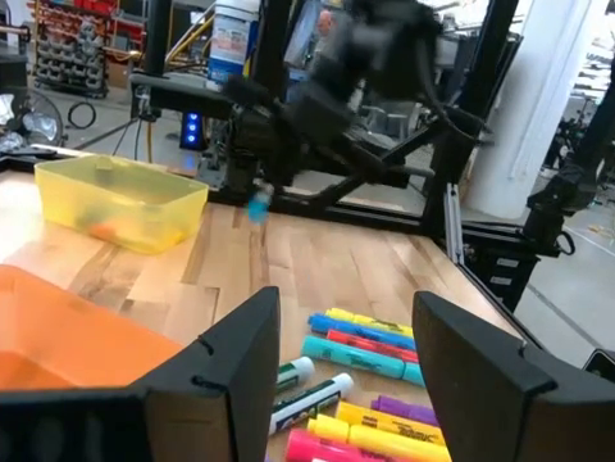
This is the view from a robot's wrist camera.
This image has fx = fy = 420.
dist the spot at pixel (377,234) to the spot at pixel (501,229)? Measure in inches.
~12 in.
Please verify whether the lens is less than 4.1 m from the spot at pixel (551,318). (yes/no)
Yes.
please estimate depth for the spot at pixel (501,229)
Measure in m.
~0.85 m.
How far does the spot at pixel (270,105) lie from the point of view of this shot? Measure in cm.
~43 cm.
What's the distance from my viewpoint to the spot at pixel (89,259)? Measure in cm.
~46 cm.
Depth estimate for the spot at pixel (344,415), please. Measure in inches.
~12 in.
